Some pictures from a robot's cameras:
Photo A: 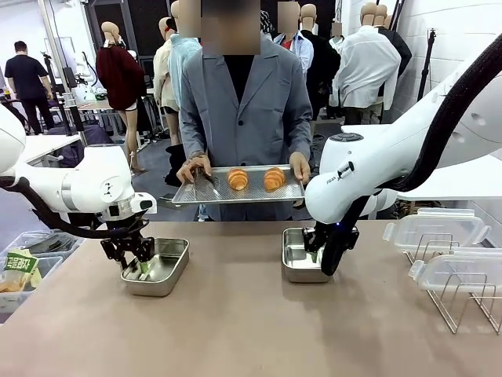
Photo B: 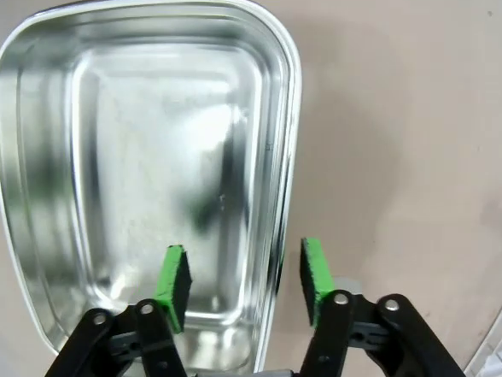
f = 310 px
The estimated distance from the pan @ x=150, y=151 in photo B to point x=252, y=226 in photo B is 6.6 cm.
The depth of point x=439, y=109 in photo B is 14.5 cm.
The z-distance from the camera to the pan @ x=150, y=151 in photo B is 15.4 cm.
